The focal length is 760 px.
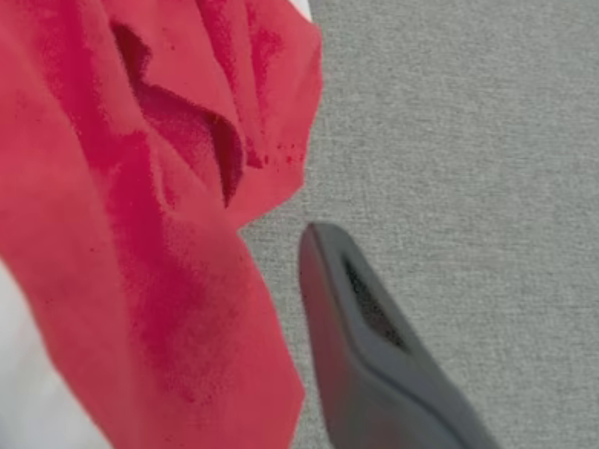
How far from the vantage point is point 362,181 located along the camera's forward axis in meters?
0.24

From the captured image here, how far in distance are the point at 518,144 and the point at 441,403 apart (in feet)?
0.68

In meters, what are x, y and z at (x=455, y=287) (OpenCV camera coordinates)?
(0.046, 0.019, 0.242)

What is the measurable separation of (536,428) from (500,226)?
0.207ft

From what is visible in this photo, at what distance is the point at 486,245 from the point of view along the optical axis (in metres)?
0.25

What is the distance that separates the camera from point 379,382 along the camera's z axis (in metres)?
0.09

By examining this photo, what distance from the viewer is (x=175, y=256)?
4.73 inches

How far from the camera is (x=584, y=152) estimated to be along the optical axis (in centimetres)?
29.0

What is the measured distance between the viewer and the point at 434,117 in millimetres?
260

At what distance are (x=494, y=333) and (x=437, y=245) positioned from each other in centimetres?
3.1

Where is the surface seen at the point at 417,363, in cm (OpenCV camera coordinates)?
(1.2, 1.5, 8.7)

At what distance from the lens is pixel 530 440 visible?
0.784 ft

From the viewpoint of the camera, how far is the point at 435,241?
0.801ft

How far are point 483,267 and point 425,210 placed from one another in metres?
0.03

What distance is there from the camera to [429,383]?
0.275ft

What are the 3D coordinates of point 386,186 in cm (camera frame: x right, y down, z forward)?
(2.6, -1.2, 24.2)

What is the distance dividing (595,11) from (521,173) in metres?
0.10
